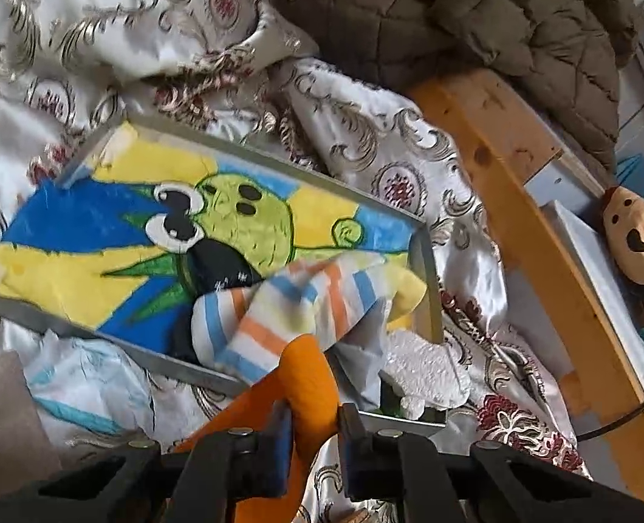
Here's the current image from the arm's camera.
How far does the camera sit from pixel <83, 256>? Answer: Close to 337 millimeters.
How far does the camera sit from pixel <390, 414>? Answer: Close to 317 millimeters.
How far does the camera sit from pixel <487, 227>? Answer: Close to 533 millimeters.
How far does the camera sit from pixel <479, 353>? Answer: Close to 412 millimeters.
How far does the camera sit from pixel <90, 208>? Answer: Close to 369 millimeters.
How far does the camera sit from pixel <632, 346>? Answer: Close to 399 millimeters.
